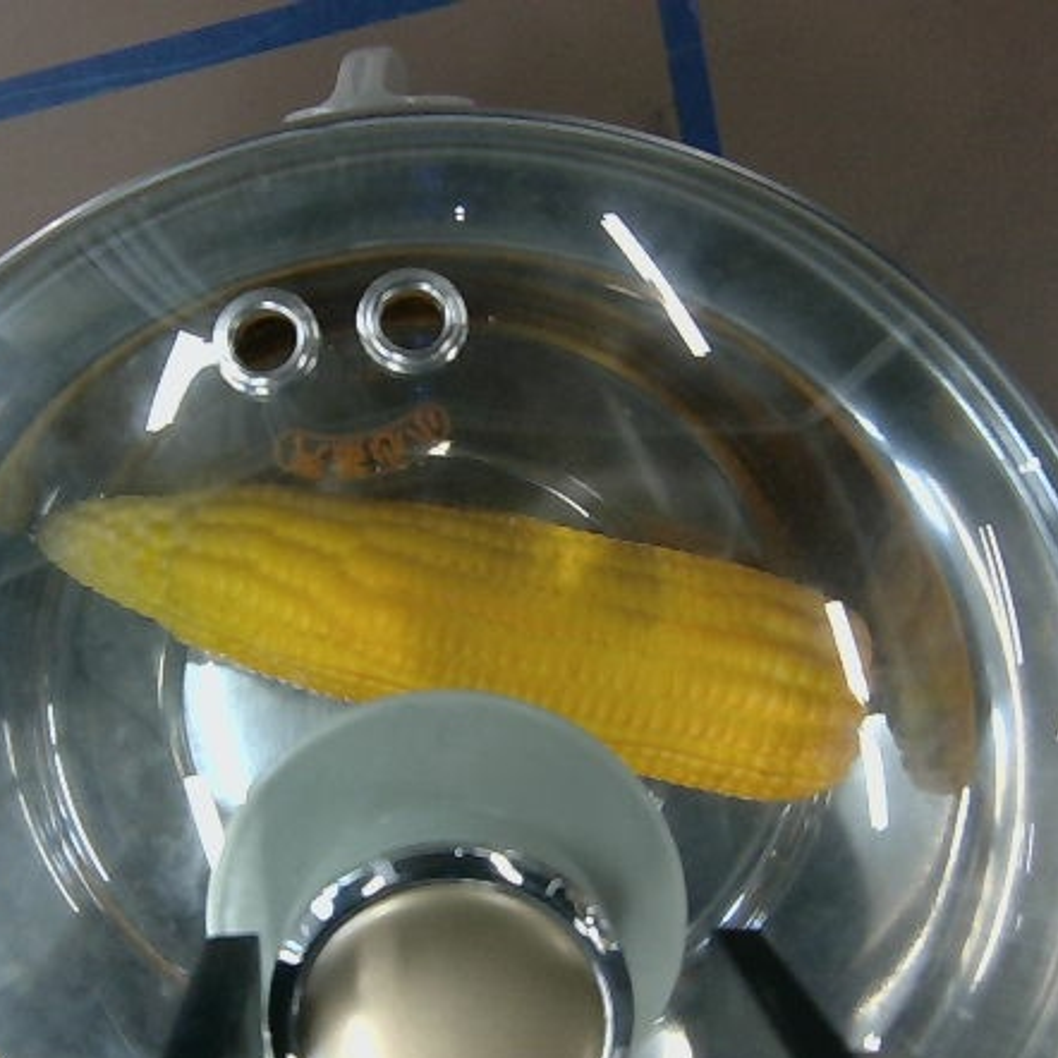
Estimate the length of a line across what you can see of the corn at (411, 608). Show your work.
True size ≈ 17.0 cm
Edges: (42, 528), (861, 707)
Size in the image = √((861 - 42)² + (707 - 528)²) = 838 px
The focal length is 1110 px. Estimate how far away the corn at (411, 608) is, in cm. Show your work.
Depth = focal length × true size / size in the image = 1110 × 17.0 / 838 = 22.5 cm
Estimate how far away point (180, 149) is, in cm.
30.0
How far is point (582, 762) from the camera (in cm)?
15.2
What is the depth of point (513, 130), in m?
0.175
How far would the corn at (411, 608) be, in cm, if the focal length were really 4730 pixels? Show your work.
Depth = focal length × true size / size in the image = 4730 × 17.0 / 838 = 96.0 cm
